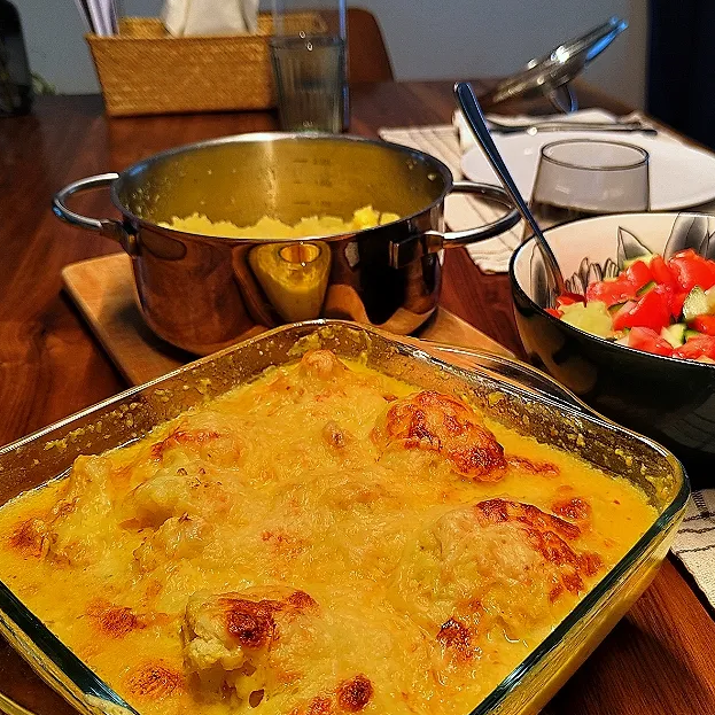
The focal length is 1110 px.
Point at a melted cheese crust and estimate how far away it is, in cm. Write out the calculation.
Pixel: (310, 574)
Opposite edges: (28, 604), (652, 519)
Span in pixels = sqrt((652 - 28)**2 + (604 - 519)**2) = 630 px
Physical span ~ 27.3 cm
Distance = focal length * physical span / span in pixels = 1110 * 27.3 / 630 = 48.1 cm
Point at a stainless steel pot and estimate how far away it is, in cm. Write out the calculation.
Pixel: (284, 267)
Opposite edges: (63, 219), (514, 223)
Span in pixels = sqrt((514 - 63)**2 + (223 - 219)**2) = 451 px
Physical span ~ 28.1 cm
Distance = focal length * physical span / span in pixels = 1110 * 28.1 / 451 = 69.2 cm
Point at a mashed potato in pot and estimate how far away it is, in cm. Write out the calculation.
Pixel: (285, 230)
Opposite edges: (165, 226), (394, 222)
Span in pixels = sqrt((394 - 165)**2 + (226 - 222)**2) = 229 px
Physical span ~ 16.8 cm
Distance = focal length * physical span / span in pixels = 1110 * 16.8 / 229 = 81.4 cm
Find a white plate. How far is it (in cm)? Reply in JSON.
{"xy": [666, 166], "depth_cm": 104.5}
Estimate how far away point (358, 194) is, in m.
0.829
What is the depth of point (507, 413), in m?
0.568
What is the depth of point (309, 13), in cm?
123.9
